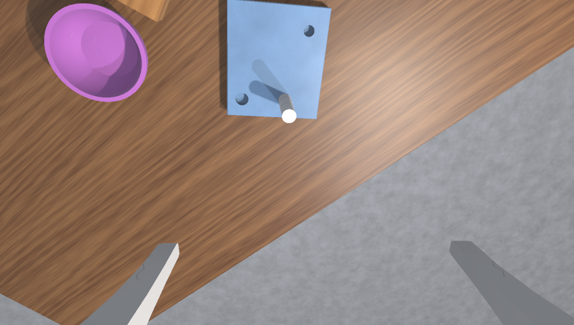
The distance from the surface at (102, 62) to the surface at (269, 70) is 17 cm.
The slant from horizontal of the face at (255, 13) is 0°.
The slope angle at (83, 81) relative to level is 70°.
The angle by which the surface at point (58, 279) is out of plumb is 90°.
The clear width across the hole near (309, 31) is 1 cm.
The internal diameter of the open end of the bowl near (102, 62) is 8 cm.
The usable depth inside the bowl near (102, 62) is 3 cm.
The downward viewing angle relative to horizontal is 61°.
